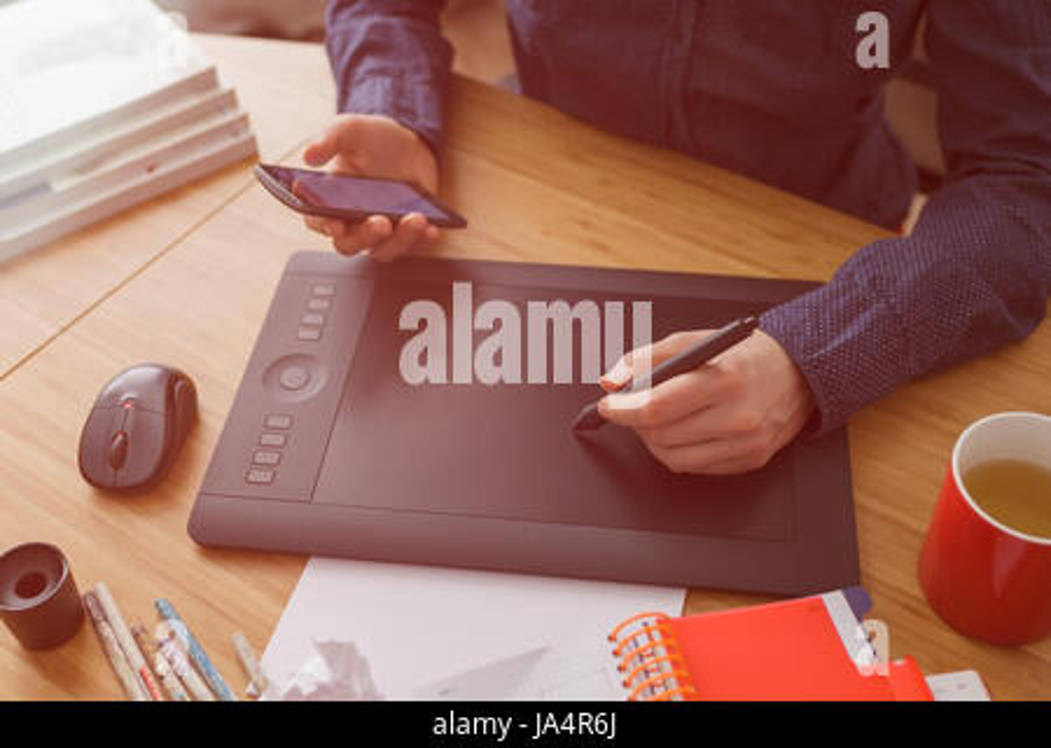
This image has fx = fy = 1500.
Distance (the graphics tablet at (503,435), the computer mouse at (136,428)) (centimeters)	22
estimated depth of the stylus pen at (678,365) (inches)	34
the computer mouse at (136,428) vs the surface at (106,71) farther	surface at (106,71)
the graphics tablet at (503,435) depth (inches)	35
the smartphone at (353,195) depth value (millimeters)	999
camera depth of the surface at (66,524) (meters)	0.87
